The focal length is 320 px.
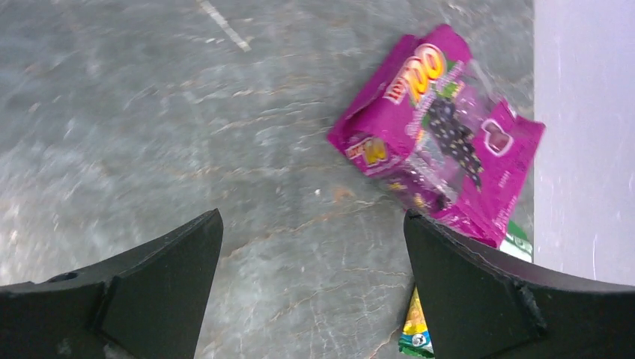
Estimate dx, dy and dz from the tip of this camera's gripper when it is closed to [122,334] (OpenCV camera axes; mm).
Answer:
(-43, 18, -76)

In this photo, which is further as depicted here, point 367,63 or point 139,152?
point 367,63

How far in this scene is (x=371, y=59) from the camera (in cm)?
29.2

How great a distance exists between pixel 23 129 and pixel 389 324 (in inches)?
11.70

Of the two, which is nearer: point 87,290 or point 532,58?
point 87,290

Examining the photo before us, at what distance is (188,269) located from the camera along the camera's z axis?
110mm

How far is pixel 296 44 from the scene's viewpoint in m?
0.262

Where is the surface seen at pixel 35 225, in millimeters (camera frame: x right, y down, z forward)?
(-162, 26, 186)

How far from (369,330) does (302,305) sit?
0.068 meters

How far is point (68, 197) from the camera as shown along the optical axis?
193mm

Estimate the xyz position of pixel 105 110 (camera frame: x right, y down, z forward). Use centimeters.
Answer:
(-13.3, -4.5, 20.3)

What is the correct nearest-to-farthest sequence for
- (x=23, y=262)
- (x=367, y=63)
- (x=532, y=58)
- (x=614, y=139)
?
(x=23, y=262) < (x=367, y=63) < (x=532, y=58) < (x=614, y=139)

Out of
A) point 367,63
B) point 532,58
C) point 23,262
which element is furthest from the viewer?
point 532,58

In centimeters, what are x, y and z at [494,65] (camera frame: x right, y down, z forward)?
(20.2, -13.1, 36.4)

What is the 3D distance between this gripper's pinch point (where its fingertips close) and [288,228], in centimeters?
10.4

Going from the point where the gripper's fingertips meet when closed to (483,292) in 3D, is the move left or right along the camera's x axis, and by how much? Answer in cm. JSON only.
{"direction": "right", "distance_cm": 4.3}

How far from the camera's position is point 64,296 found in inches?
2.23

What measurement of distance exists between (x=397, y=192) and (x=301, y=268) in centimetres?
9.6

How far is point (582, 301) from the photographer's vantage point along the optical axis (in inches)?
1.99

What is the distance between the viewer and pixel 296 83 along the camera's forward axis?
0.259m

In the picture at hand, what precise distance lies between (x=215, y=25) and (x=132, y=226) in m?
0.153

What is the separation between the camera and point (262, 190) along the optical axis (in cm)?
24.3

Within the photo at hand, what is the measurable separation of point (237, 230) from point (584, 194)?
17.79 inches

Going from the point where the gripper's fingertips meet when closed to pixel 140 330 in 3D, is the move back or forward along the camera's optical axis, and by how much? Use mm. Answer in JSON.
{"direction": "back", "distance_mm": 69}

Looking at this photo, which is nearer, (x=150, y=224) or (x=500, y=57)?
(x=150, y=224)

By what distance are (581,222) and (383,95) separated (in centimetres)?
36.6

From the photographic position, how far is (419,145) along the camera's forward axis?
0.233 metres
